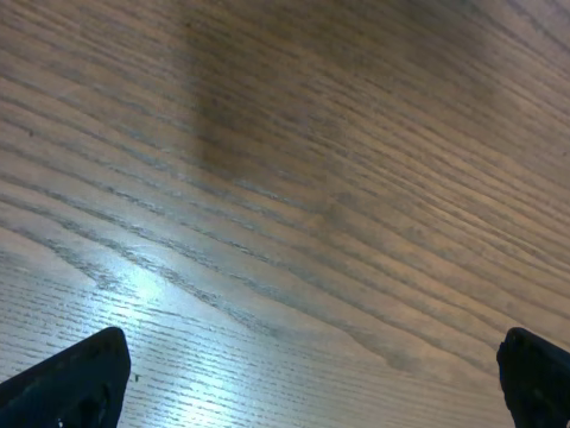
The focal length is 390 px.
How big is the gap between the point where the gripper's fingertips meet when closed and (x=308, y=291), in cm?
11.0

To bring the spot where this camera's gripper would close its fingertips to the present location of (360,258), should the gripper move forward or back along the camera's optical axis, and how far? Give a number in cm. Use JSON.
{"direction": "forward", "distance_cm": 11.0}

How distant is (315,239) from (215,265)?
52 millimetres

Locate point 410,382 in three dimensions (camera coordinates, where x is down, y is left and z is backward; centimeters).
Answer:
(10.0, -7.5, -22.5)

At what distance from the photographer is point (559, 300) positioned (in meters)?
0.23

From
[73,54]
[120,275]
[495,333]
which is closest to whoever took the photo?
[73,54]

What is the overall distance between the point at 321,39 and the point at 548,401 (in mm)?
165

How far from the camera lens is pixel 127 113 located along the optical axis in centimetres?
17.7

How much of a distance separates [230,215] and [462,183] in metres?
0.12

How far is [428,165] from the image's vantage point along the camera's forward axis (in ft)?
0.65

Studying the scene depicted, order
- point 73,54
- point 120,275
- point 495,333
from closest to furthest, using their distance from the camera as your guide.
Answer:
point 73,54
point 120,275
point 495,333

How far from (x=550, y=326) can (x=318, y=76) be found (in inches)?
8.23

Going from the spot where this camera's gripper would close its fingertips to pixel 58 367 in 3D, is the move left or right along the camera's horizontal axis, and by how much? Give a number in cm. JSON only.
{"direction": "left", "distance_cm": 4.8}

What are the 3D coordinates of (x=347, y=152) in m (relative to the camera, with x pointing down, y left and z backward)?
(-0.031, -0.032, -0.193)

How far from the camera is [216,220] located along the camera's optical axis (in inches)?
7.53

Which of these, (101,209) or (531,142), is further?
(531,142)

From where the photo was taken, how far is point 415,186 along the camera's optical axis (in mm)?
201

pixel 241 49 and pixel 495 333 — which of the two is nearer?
pixel 241 49

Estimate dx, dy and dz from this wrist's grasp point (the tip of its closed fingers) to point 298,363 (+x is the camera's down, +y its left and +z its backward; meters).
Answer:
(0.049, -0.002, -0.118)

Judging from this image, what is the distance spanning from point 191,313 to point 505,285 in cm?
18.0

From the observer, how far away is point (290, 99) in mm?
184

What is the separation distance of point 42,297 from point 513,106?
25.7 cm

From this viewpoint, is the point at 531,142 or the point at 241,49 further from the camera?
the point at 531,142

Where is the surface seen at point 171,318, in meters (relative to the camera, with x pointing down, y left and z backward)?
(0.052, 0.057, -0.198)

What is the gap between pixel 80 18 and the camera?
16.7cm

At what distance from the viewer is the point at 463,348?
0.23 meters

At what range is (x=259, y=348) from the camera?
208 millimetres
